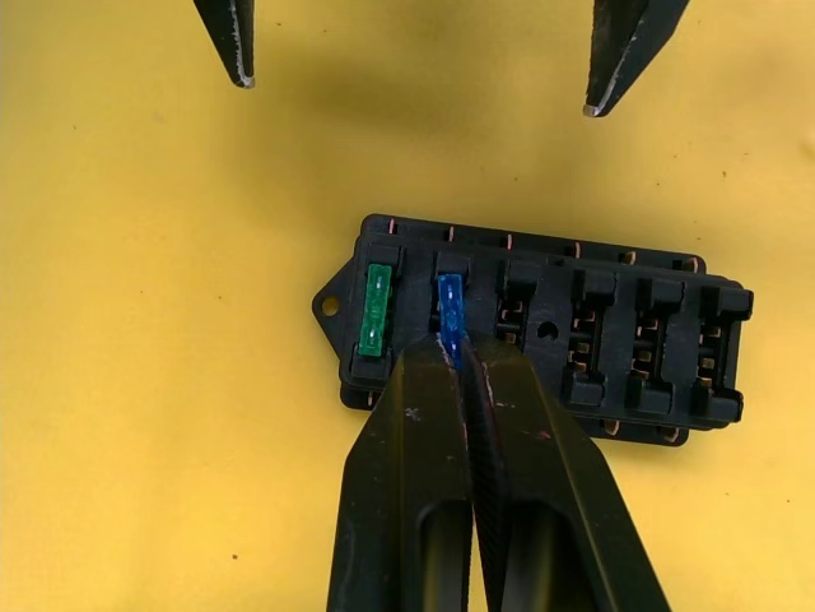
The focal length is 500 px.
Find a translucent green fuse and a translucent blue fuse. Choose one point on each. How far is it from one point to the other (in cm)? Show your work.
Translucent green fuse: at (372, 310), depth ≈ 11.0 cm
Translucent blue fuse: at (450, 313), depth ≈ 10.5 cm
Difference in the image plane ≈ 1.7 cm
Depth difference = 11.0 − 10.5 = 0.5 cm
Total distance = √(difference in the image plane² + depth difference²) = √(1.7² + 0.5²) = 1.8 cm
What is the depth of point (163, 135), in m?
0.14
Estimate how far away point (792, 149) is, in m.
0.14
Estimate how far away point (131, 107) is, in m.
0.13
